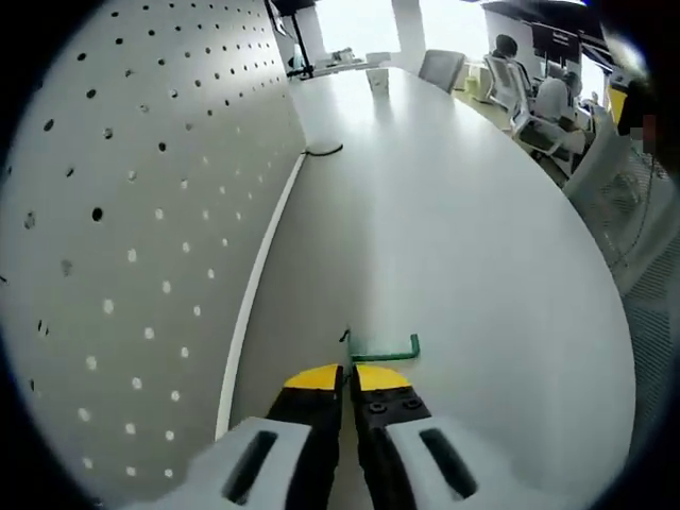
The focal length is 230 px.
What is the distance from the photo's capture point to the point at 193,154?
0.334ft

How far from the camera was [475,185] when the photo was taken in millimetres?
202

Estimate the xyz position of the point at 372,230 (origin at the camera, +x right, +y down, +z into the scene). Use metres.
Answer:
(0.024, -0.025, 0.187)

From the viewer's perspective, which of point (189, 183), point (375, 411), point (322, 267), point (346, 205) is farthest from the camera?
point (346, 205)

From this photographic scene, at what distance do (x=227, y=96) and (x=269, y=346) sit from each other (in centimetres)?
19.0

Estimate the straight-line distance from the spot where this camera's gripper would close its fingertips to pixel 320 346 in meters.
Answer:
0.016

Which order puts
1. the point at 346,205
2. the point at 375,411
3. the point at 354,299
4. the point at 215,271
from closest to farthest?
the point at 375,411 < the point at 215,271 < the point at 354,299 < the point at 346,205

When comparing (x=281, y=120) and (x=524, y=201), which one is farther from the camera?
(x=281, y=120)

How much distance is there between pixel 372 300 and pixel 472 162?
0.224m

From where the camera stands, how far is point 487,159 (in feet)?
0.759

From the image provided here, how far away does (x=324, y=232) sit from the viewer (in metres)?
0.196

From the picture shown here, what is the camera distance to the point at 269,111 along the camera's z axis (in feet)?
0.627

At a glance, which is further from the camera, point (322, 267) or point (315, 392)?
point (322, 267)

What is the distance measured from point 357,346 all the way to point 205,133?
6.62 inches

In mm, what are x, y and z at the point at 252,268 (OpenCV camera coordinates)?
(-74, 7, 171)

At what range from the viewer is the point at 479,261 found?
0.487 ft

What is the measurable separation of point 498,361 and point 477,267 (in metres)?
0.072

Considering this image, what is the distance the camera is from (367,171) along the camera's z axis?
246 mm

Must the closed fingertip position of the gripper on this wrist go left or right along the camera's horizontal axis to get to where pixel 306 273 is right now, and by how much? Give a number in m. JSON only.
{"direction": "left", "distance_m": 0.026}

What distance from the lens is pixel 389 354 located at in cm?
12.3

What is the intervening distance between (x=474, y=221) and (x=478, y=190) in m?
0.052

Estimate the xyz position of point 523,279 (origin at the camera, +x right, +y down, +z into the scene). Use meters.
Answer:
(0.136, 0.015, 0.130)

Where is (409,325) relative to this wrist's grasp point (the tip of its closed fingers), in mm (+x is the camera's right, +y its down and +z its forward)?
(43, -9, 8)

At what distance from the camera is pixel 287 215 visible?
222 mm

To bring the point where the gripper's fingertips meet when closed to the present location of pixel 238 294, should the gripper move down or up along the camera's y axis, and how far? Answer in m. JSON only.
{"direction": "up", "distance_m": 0.025}

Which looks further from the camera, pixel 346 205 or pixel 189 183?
pixel 346 205

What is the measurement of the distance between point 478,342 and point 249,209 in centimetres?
19.2
